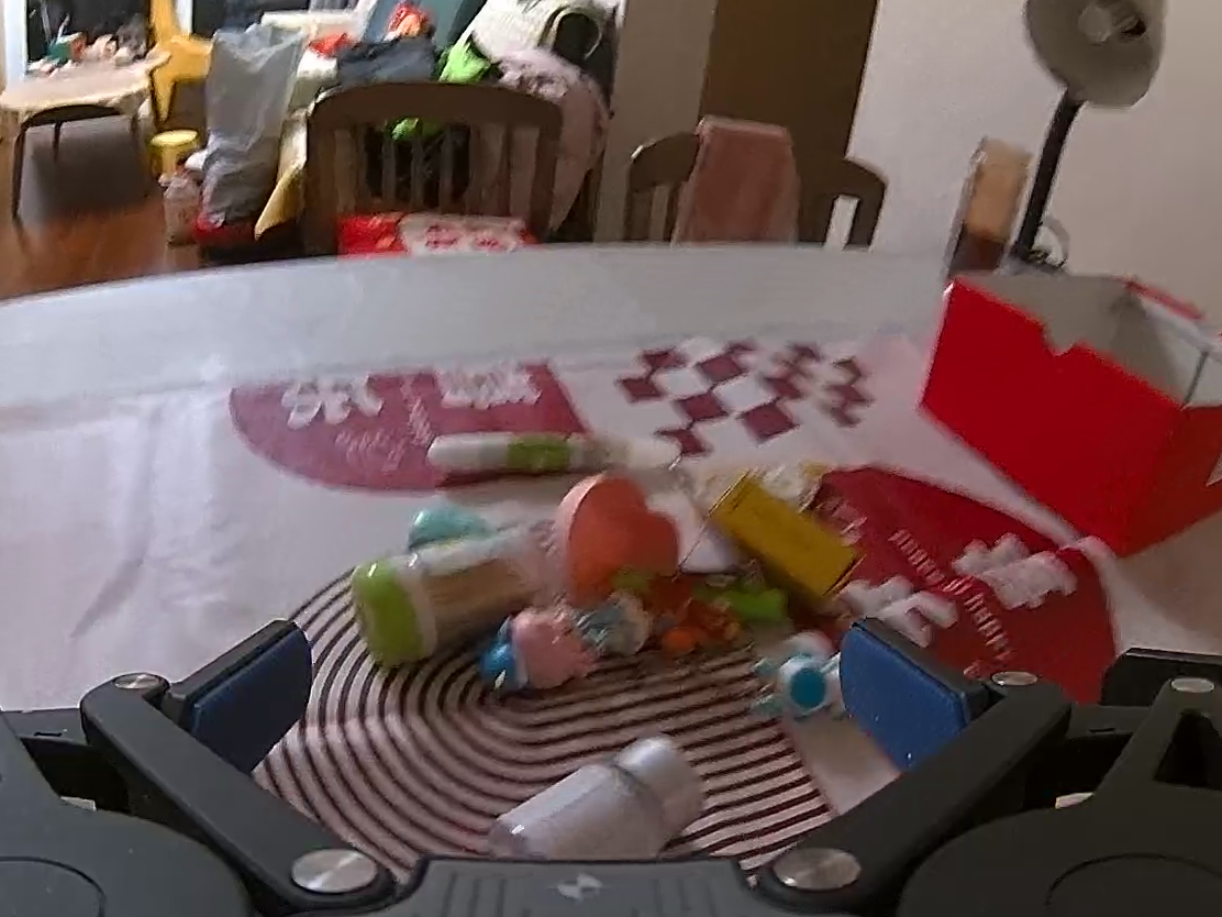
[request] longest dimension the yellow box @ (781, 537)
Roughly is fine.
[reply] That's around 0.07 metres.
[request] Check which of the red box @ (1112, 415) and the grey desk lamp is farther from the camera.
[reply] Probably the grey desk lamp.
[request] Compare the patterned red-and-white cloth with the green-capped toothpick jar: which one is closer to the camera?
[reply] Pretty sure it's the green-capped toothpick jar.
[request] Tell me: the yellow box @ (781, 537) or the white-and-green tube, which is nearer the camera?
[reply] The closer one is the yellow box.
